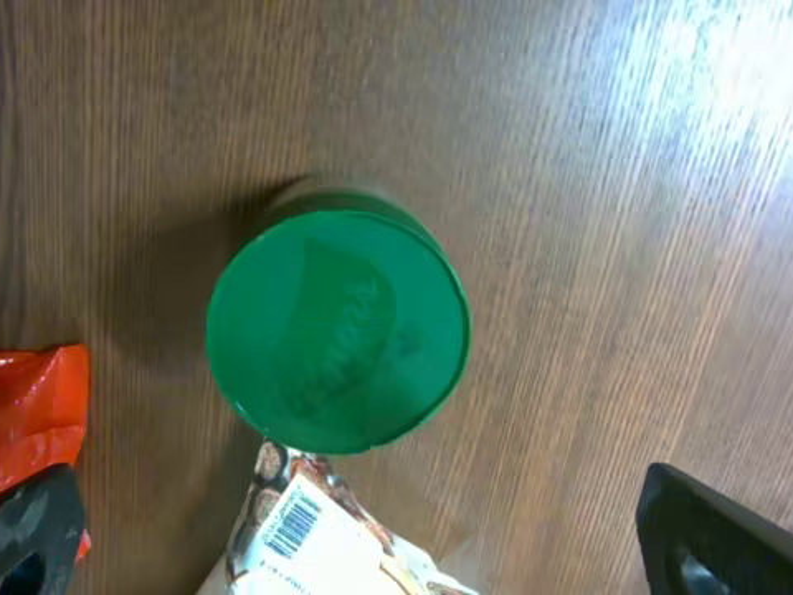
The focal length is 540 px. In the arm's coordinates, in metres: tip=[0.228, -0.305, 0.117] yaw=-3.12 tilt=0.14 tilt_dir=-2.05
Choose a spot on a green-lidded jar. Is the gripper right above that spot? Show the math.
Green-lidded jar: pixel (339, 328)
Spot straight below the gripper: (354, 380)
Gap right in the image ≈ -0.004 m
Gap up in the image ≈ 0.014 m
Image right, in the arm's axes = (cos(yaw), sin(yaw)) = (cos(-3.12), sin(-3.12)) = (-1.000, -0.022)
Image up, in the arm's axes = (-sin(yaw), cos(yaw)) = (0.022, -1.000)
Move = gap right × image right + gap up × image up = -0.004 × (-1.000, -0.022) + 0.014 × (0.022, -1.000) = (0.004, -0.014) m
Goal = tip + move = (0.228, -0.305) + (0.004, -0.014) = (0.232, -0.319) m
Distance to move = √(0.004² + (-0.014)²) = 0.015 m
Lined up (within 0.02 m)? 0.015 < 0.02, so yes
